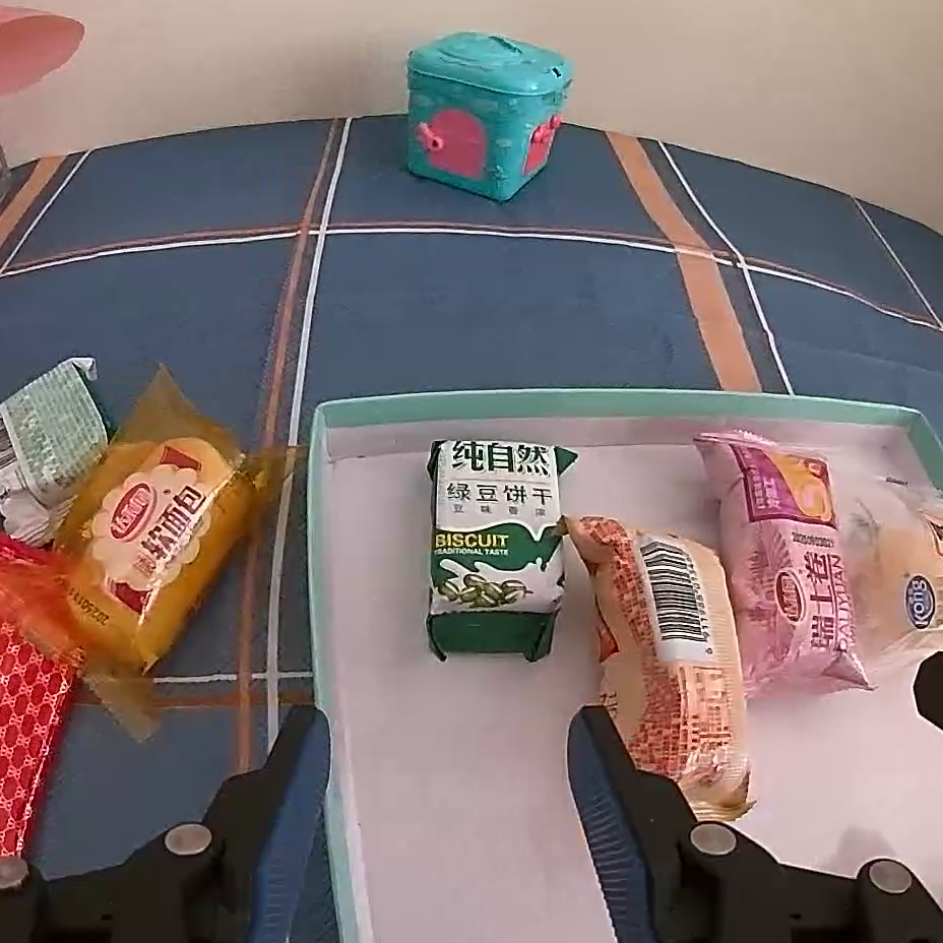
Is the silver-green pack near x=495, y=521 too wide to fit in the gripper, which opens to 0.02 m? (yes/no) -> yes
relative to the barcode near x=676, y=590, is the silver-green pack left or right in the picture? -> left
